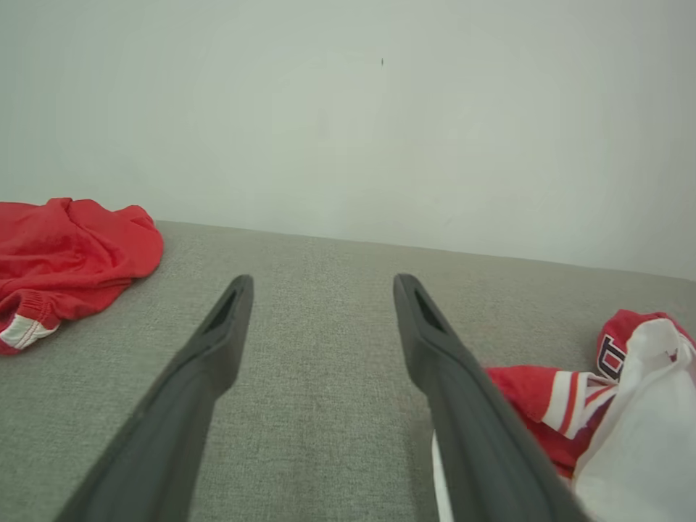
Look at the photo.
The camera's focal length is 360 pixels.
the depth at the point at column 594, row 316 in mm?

390

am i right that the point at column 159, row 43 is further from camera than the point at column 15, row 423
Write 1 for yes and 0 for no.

1

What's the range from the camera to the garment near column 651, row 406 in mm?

204

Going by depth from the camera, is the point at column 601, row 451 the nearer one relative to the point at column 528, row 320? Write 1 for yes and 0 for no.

1

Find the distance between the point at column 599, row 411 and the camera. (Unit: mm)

205

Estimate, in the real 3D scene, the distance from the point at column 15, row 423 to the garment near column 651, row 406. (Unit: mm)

373

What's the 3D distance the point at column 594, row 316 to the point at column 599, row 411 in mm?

223

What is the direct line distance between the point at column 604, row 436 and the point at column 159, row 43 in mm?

701

